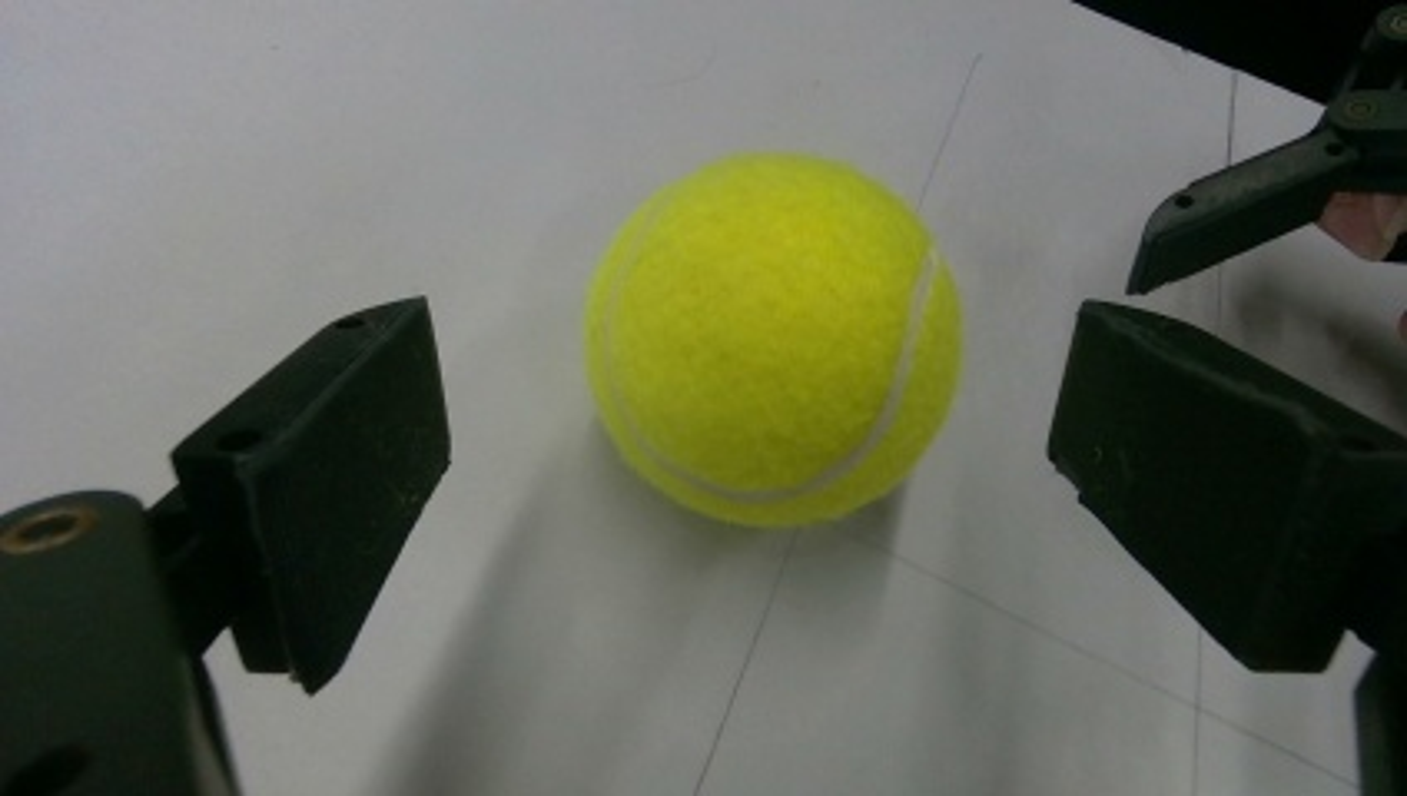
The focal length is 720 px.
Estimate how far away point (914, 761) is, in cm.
13.5
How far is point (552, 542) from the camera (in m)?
0.142
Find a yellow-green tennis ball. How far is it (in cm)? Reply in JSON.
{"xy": [774, 326], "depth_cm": 10.3}
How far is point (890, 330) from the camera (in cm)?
10.6
